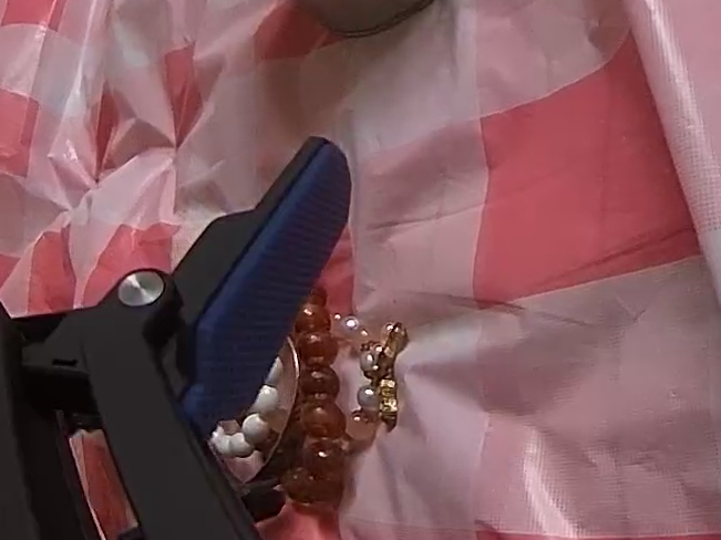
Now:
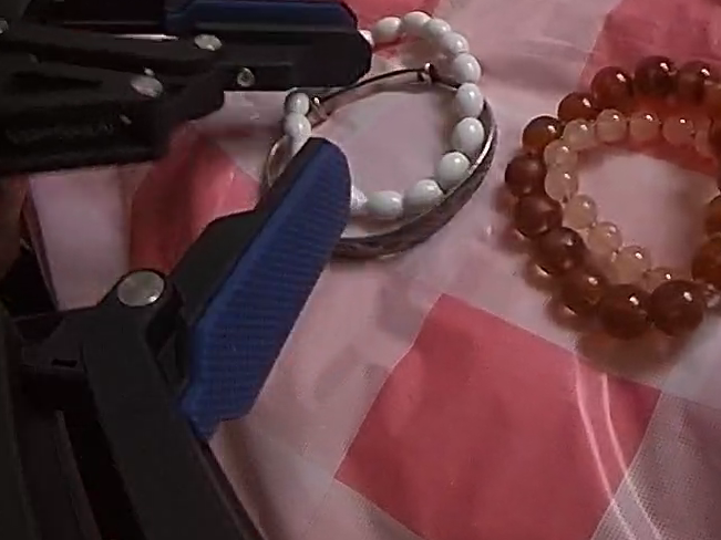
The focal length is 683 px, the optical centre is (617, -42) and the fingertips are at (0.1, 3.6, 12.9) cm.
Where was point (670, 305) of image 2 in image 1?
[319, 461]
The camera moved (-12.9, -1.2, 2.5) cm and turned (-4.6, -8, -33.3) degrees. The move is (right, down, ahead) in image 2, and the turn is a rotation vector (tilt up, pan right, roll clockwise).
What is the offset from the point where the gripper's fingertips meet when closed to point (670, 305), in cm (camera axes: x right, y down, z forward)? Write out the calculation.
Match in image 1: (319, 461)
Lens distortion: too large to triangulate
Depth ~ 12.5 cm
Right of the camera ~ 1.1 cm
Down from the camera ~ 7.0 cm
From the fingertips = (right, down, depth) - fingertips = (1.1, 7.0, 12.5) - (0.1, 3.6, 12.9) = (1.0, 3.4, -0.4) cm
Between the fingers? no
